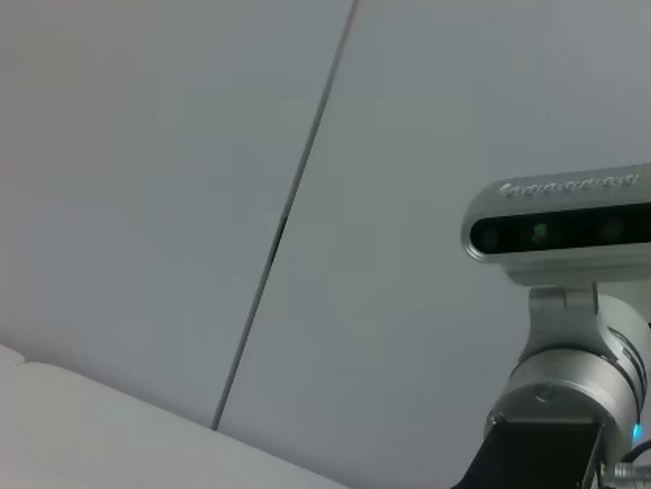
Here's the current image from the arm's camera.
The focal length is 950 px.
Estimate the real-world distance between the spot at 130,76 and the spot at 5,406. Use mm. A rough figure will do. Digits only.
327
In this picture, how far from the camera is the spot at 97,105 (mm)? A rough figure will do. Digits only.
890
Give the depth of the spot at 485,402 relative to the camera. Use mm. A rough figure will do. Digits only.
825
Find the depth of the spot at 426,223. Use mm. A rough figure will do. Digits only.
830
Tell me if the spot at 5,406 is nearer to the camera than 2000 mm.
Yes.
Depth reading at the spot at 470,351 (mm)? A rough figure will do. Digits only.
826
